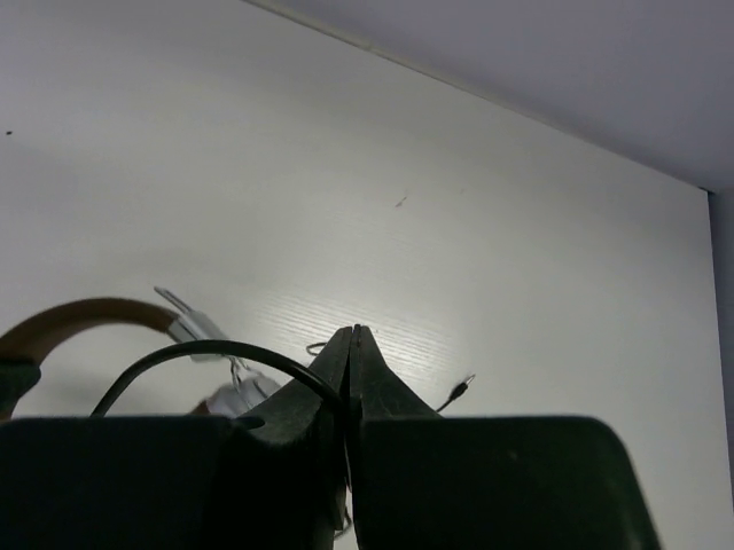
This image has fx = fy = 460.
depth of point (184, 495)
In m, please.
about 0.030 meters
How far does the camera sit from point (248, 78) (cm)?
about 49.0 centimeters
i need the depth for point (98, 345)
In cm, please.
about 37.0 centimeters
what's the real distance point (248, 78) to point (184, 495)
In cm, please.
about 52.9 centimeters
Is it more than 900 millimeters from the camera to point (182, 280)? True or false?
false
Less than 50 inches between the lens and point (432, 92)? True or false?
true
